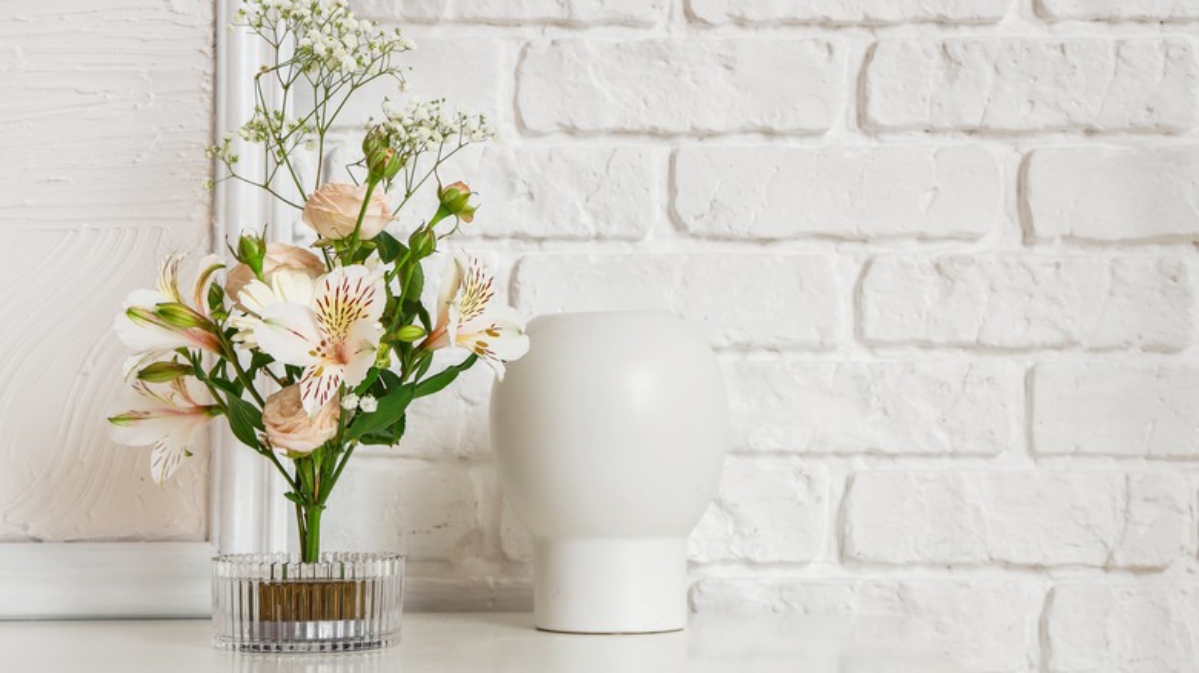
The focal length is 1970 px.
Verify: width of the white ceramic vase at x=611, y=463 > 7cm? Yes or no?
yes
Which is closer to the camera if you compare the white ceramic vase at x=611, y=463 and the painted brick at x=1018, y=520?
the white ceramic vase
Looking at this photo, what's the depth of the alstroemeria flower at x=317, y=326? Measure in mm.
1030mm
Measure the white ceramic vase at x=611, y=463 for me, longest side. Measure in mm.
179mm
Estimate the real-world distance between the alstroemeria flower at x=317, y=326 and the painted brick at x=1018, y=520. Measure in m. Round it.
0.49m
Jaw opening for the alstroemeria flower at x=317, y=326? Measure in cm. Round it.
8cm
